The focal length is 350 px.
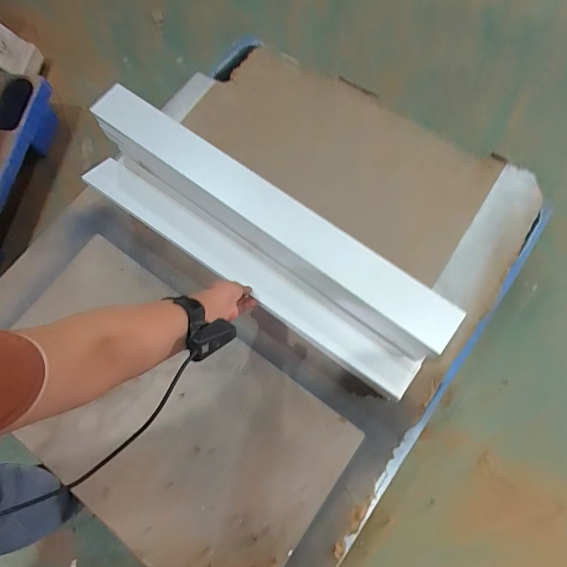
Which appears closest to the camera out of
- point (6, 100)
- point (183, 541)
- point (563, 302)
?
point (183, 541)

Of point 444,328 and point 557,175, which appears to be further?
point 557,175

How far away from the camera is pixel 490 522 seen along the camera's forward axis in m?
0.811

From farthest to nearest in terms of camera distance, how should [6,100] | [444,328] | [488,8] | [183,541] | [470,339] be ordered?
[488,8], [6,100], [470,339], [183,541], [444,328]

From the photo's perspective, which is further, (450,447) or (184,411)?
(450,447)

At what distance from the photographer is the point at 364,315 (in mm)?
682

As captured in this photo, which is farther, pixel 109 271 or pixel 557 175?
pixel 557 175

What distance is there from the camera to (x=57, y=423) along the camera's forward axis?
2.442 ft

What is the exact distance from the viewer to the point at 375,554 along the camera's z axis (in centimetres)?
79.9

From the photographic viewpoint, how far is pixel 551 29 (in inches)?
46.02

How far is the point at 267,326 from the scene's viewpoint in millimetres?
791

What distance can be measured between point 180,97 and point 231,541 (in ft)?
3.638

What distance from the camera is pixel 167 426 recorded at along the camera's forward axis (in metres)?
0.741

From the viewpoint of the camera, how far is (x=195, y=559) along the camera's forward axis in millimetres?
684

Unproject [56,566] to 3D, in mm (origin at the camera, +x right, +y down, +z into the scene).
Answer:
(-521, 650, 813)

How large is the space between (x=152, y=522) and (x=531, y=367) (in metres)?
0.946

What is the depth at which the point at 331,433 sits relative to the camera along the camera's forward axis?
0.737 meters

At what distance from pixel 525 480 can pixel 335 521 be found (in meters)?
0.487

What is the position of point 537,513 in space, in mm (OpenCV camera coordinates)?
(583, 528, 812)

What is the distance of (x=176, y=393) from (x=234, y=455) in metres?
0.180

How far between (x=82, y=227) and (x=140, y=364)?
668 mm

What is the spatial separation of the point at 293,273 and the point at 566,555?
2.860ft

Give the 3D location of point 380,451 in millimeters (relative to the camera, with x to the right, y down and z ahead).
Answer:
(197, 343, 722)
